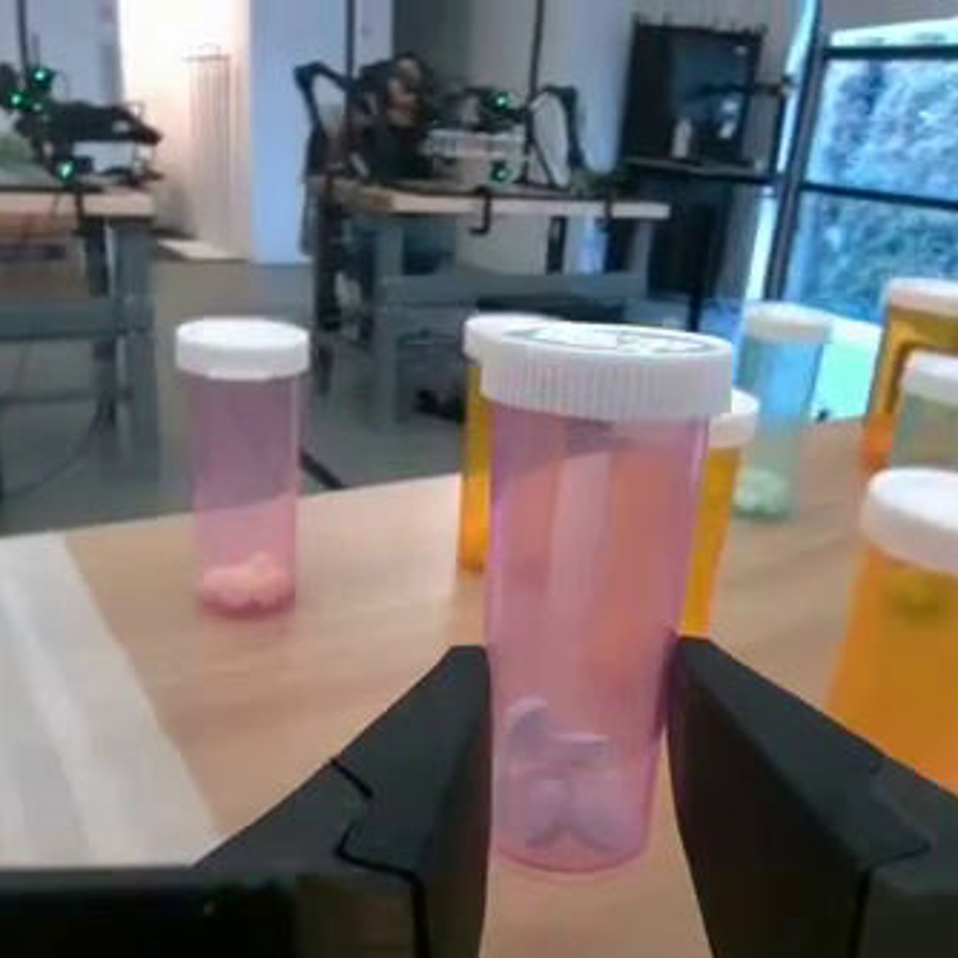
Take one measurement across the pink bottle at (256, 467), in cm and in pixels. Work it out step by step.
True span ≈ 2.3 cm
Edges: (190, 467), (296, 467)
Span in pixels = 296 - 190 = 106 px
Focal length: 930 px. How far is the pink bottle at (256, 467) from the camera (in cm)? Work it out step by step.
Depth = focal length · true span / span in pixels = 930 · 2.3 / 106 = 20.2 cm
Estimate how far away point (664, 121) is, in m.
3.84
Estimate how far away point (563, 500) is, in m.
0.09
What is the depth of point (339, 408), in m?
3.40
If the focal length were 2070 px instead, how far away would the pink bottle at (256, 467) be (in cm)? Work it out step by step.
Depth = focal length · true span / span in pixels = 2070 · 2.3 / 106 = 44.9 cm
